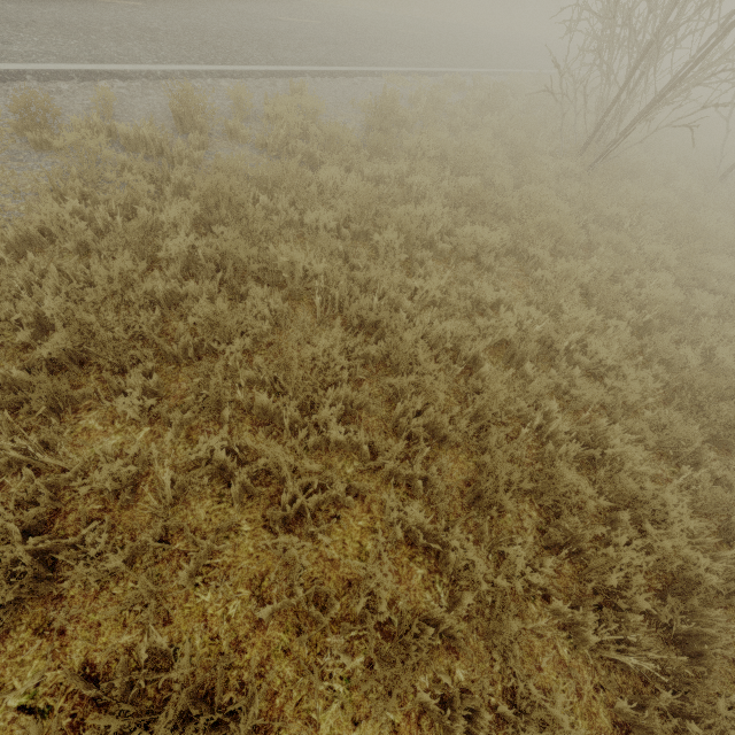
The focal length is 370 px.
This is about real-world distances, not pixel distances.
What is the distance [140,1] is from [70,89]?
550 cm

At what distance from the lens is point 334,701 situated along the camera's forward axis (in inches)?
92.6

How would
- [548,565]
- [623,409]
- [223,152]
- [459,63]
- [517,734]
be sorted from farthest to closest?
[459,63], [223,152], [623,409], [548,565], [517,734]

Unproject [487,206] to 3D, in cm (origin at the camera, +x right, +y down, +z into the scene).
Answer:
(214, -288, 657)

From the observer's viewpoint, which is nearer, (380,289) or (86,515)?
(86,515)

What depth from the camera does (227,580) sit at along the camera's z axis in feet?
8.59

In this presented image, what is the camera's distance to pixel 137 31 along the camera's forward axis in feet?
26.0

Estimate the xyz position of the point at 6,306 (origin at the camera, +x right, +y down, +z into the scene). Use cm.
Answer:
(-313, -53, 319)

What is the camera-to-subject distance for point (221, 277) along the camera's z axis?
4273 mm

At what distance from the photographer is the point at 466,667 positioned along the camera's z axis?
262 centimetres

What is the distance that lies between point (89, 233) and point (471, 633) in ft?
17.7

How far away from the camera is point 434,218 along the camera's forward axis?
5.93m

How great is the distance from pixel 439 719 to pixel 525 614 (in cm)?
104

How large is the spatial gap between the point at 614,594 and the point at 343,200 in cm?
561

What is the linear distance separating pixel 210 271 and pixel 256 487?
103 inches

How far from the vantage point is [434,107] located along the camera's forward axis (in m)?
9.98

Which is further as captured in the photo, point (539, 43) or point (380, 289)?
point (539, 43)

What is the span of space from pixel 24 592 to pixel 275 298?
2.99 meters

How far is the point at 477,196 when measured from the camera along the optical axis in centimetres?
636

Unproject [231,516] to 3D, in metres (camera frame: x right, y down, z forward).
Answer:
(-1.07, 1.17, 2.88)

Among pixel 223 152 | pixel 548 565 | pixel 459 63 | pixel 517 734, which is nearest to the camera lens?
pixel 517 734

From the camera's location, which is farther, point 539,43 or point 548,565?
point 539,43

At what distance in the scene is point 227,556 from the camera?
2.71 metres
